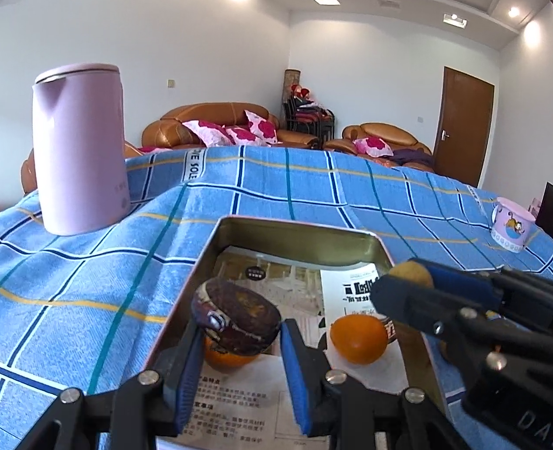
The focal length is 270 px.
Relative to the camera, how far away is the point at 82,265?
0.706ft

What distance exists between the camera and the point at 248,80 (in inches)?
131.69

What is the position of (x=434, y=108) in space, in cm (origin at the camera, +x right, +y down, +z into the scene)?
(250.0, -187.3, 336.2)

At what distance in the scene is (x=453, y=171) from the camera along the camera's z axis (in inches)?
139.30

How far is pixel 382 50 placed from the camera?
3.37 meters

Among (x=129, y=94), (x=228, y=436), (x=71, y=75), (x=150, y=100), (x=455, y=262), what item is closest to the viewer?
(x=228, y=436)

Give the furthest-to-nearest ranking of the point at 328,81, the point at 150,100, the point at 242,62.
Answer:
the point at 328,81 → the point at 242,62 → the point at 150,100

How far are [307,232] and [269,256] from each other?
0.04 meters

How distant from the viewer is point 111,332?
0.493 feet

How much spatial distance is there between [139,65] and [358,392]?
274.6 centimetres

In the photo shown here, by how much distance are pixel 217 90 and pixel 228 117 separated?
46.3 centimetres

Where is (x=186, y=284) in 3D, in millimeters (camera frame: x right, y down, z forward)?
(-53, 35, 148)

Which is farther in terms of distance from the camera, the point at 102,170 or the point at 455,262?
the point at 455,262

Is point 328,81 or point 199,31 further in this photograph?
point 328,81

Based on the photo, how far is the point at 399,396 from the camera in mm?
67

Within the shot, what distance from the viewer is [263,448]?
10.3 cm

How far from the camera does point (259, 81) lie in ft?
11.66

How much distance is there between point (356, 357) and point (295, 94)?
429.4cm

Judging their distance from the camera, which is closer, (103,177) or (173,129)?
(103,177)

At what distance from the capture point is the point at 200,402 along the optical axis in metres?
0.12

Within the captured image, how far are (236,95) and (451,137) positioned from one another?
10.717 feet

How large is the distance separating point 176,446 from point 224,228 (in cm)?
19.1

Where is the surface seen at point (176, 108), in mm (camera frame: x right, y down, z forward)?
(-983, -1232, 2445)
